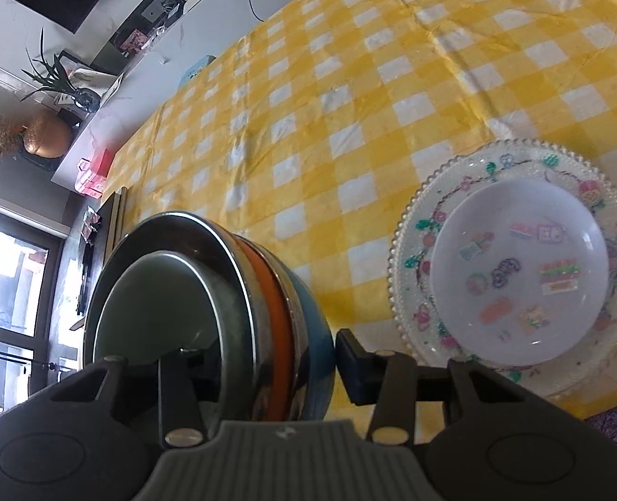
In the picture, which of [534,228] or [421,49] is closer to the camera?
[534,228]

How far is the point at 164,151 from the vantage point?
493mm

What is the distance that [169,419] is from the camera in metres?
0.061

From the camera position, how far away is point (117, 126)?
168.0 centimetres

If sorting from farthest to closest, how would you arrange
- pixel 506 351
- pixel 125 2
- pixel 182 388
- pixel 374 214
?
pixel 125 2
pixel 374 214
pixel 506 351
pixel 182 388

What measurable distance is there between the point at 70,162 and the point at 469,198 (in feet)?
7.825

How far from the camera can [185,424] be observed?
0.059m

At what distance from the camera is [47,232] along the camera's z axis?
205.1 cm

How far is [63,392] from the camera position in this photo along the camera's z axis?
0.207ft

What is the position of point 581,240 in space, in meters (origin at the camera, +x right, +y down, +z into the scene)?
(0.139, -0.005, 0.138)

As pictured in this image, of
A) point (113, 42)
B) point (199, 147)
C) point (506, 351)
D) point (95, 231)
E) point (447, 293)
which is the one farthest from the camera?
point (113, 42)

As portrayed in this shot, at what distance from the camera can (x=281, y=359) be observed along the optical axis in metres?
0.104

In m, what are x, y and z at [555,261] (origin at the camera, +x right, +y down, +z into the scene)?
(0.126, 0.005, 0.146)

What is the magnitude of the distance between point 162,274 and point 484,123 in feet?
0.727

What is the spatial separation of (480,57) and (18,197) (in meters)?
2.711

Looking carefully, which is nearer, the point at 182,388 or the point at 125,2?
the point at 182,388

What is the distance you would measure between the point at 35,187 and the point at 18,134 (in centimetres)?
45.3

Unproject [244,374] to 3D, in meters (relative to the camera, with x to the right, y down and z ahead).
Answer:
(-0.019, 0.037, 0.099)

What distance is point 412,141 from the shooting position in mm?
243

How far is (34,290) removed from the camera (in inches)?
78.44

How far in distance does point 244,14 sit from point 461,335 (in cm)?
157.2

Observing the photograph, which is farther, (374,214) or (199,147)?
(199,147)
